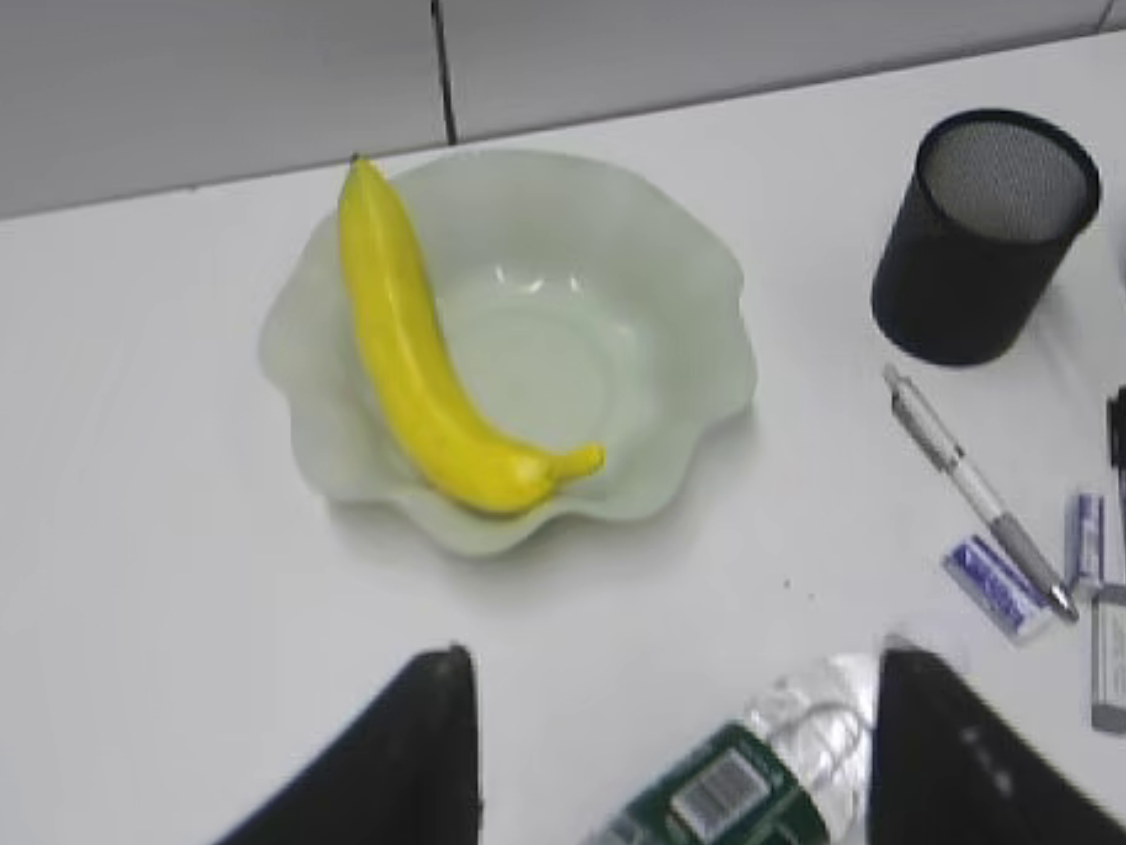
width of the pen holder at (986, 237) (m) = 0.07
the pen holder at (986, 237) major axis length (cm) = 12
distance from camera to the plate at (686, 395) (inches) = 22
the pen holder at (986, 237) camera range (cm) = 52
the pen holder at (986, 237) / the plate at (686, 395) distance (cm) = 15
